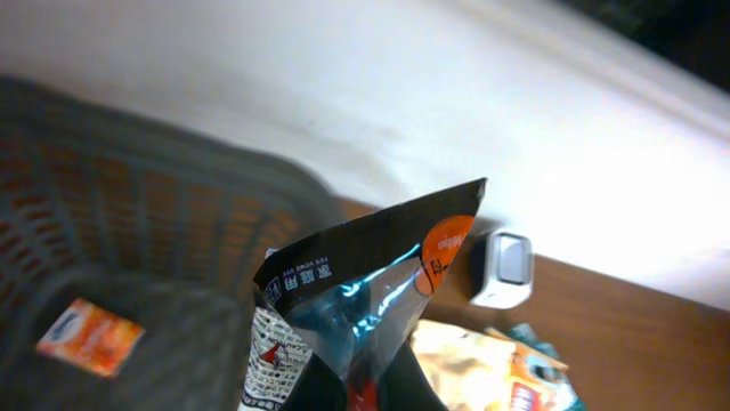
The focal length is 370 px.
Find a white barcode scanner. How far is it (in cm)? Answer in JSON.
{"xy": [500, 270], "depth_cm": 61.4}
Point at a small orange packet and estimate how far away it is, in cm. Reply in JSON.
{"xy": [89, 338], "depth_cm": 37.3}
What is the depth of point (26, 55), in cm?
44.6
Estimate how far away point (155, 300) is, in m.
0.430
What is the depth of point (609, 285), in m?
0.819
